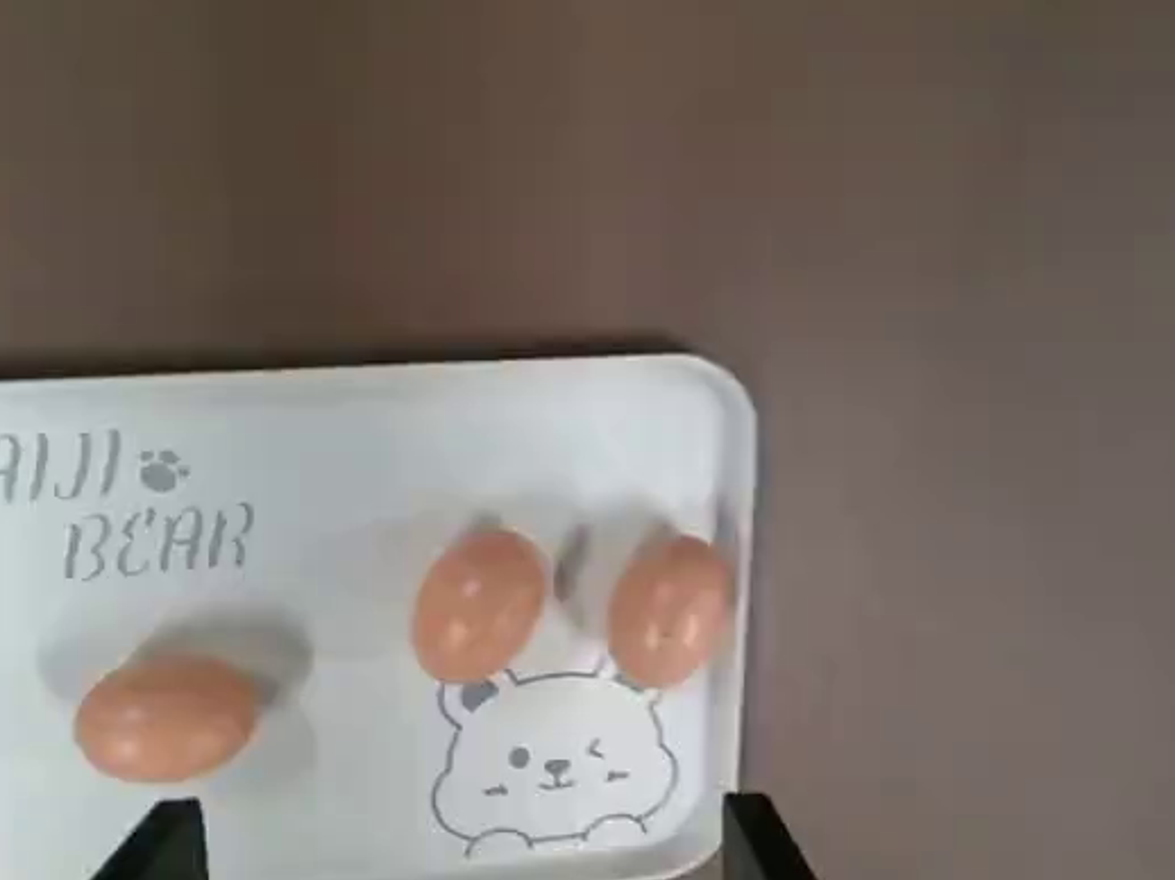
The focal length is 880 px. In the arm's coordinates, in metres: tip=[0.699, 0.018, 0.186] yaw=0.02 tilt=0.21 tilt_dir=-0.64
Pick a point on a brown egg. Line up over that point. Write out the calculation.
Brown egg: pixel (166, 715)
Going straight down, the gripper lands at: (419, 527)
Error right in the image ≈ -0.089 m
Error up in the image ≈ -0.055 m
Image right, in the arm's axes = (cos(yaw), sin(yaw)) = (cos(0.02), sin(0.02)) = (1.000, 0.020)
Image up, in the arm's axes = (-sin(yaw), cos(yaw)) = (-0.020, 1.000)
Move = error right × image right + error up × image up = -0.089 × (1.000, 0.020) + (-0.055) × (-0.020, 1.000) = (-0.088, -0.057) m
New position = tip + move = (0.699, 0.018) + (-0.088, -0.057) = (0.611, -0.039) m
Length of the move = √((-0.088)² + (-0.057)²) = 0.105 m
Lined up already (within 0.02 m)? 0.105 ≥ 0.02, so no
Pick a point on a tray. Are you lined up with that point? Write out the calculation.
Tray: pixel (273, 511)
Going straight down, the gripper lands at: (419, 527)
Error right in the image ≈ -0.052 m
Error up in the image ≈ 0.009 m
Image right, in the arm's axes = (cos(yaw), sin(yaw)) = (cos(0.02), sin(0.02)) = (1.000, 0.020)
Image up, in the arm's axes = (-sin(yaw), cos(yaw)) = (-0.020, 1.000)
Move = error right × image right + error up × image up = -0.052 × (1.000, 0.020) + 0.009 × (-0.020, 1.000) = (-0.052, 0.008) m
New position = tip + move = (0.699, 0.018) + (-0.052, 0.008) = (0.647, 0.026) m
Length of the move = √((-0.052)² + 0.008²) = 0.053 m
Lined up (within 0.02 m)? 0.053 ≥ 0.02, so no
